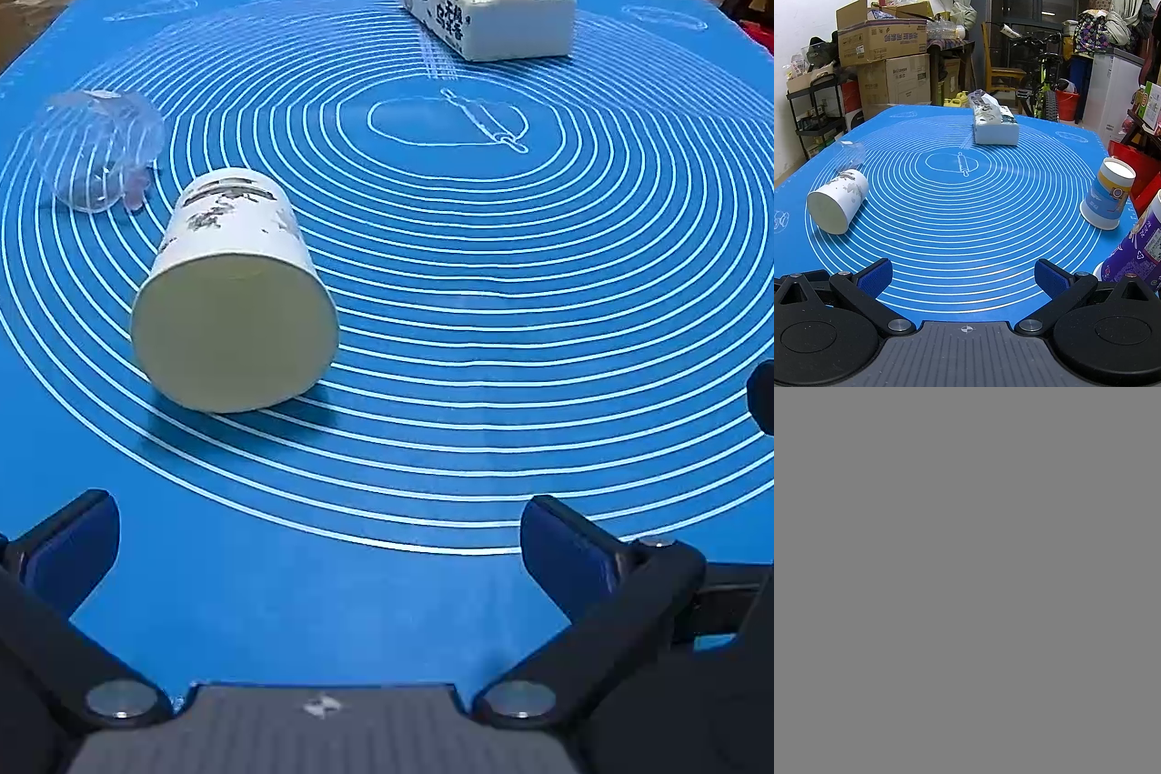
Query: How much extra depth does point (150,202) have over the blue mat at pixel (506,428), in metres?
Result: 0.081 m.
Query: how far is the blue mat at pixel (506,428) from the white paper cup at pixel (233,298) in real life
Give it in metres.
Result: 0.102 m.
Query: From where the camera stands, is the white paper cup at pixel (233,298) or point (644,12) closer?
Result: The white paper cup at pixel (233,298).
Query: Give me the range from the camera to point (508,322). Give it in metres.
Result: 0.266 m.
